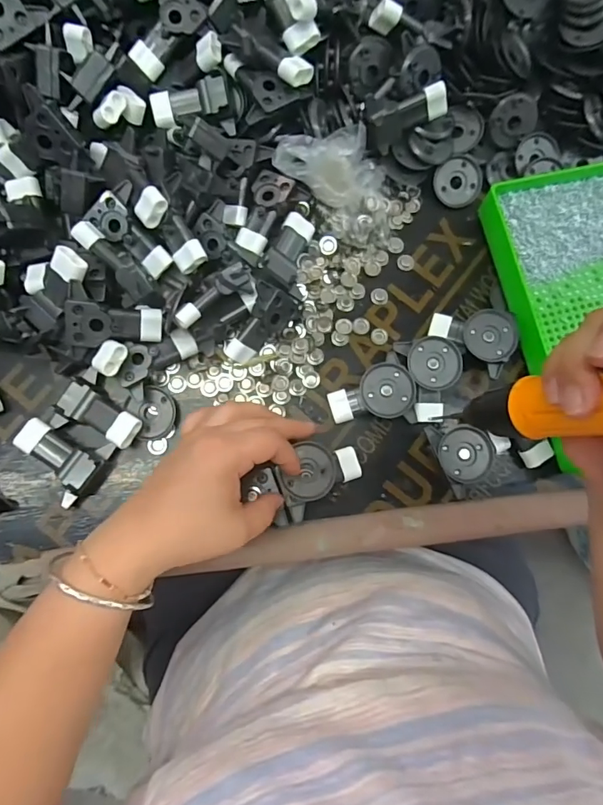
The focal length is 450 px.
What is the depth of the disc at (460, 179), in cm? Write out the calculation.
Opposite edges: (457, 156), (457, 209)
Actual size ≈ 4.6 cm
Size in the image = 209 − 156 = 53 px
Depth = focal length × actual size / size in the image = 450 × 4.6 / 53 = 39.1 cm
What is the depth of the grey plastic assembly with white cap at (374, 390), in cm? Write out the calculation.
Opposite edges: (330, 410), (415, 384)
Actual size ≈ 7.1 cm
Size in the image = √((415 − 330)² + (410 − 384)²) = 89 px
Depth = focal length × actual size / size in the image = 450 × 7.1 / 89 = 35.9 cm
